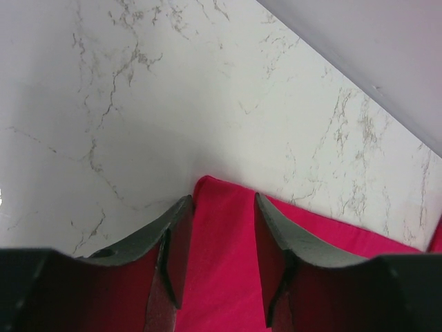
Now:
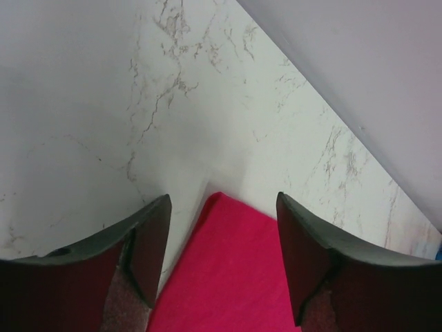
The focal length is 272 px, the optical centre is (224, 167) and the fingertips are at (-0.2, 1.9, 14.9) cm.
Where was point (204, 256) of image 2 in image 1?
[199, 248]
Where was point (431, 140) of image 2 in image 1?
out of view
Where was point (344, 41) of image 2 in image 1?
out of view
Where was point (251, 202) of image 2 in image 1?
[248, 183]
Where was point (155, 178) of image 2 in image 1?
[124, 166]
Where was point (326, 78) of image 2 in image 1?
[322, 32]
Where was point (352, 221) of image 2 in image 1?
[377, 194]
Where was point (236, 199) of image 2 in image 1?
[230, 181]
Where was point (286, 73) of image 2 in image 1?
[273, 32]
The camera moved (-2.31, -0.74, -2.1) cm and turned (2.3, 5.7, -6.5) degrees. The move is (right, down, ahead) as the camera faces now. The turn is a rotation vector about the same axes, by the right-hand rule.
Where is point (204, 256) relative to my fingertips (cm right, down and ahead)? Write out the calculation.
Match in image 1: (199, 248)
Lens distortion: small
Without the rotation = (199, 248) rotated by (-2.3, -5.7, 6.5) degrees = (161, 256)
Disparity in x = 161 − 204 = -43 px
Pixels from centre = 161 − 224 = -63 px
Depth = (focal length × move right − pixels from centre × move ahead) / disparity = (272 × (-2.31) − (-63) × (-2.1)) / (-43) = (-628.32 − 132.3) / (-43) = -760.62 / (-43) = 17.7 cm
Right of the camera = (x − centre x) × depth / focal length = (204 − 224) × 17.7 / 272 = -1.3 cm
Down from the camera = (y − centre y) × depth / focal length = (256 − 167) × 17.7 / 272 = 5.8 cm
From the fingertips = (right, down, depth) − fingertips = (-1.3, 5.8, 17.7) − (-0.2, 1.9, 14.9) = (-1.1, 3.9, 2.8) cm
Between the fingers? no
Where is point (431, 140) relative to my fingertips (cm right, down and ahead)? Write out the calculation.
Match in image 1: out of view, so can't triangulate
Estimated depth ≈ 25.1 cm
Right of the camera ≈ 19.4 cm
Down from the camera ≈ -2.6 cm
From the fingertips = (right, down, depth) − fingertips = (19.4, -2.6, 25.1) − (-0.2, 1.9, 14.9) = (19.6, -4.5, 10.2) cm
Between the fingers? no
